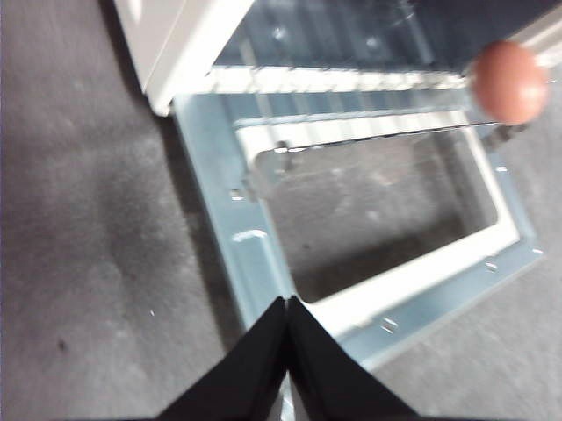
Input: is the reddish-brown egg located at (510, 81) on the gripper's right side
Output: Yes
Input: After a 0.11 m push forward along its pointing axis, is the end effector still shy of the reddish-brown egg located at (510, 81)?
Output: Yes
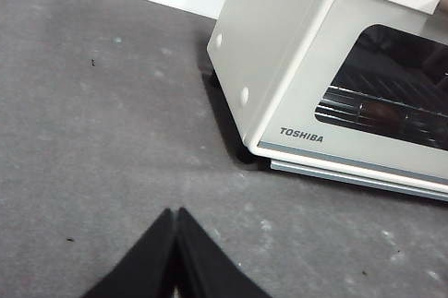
Input: is the cream toaster oven located at (336, 46) on the gripper's right side
Output: Yes
Input: After a 0.4 m push forward along its pointing axis, is the end effector still shy of the cream toaster oven located at (336, 46)?
Output: No
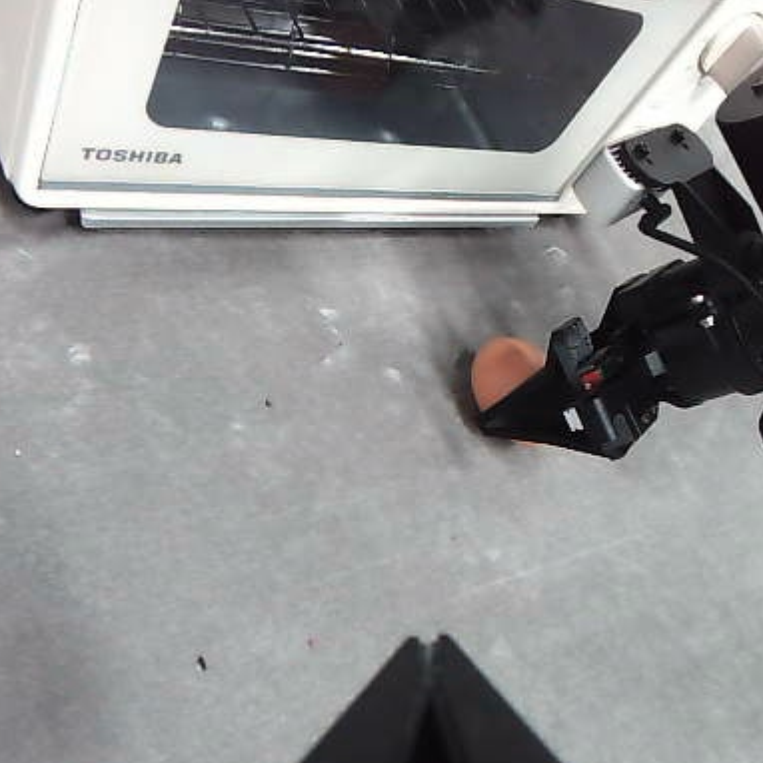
Input: is the cream toaster oven located at (160, 92) on the gripper's right side
Output: No
Input: After a 0.1 m push forward along its pointing axis, is the end effector still shy of the cream toaster oven located at (160, 92)?
Output: Yes
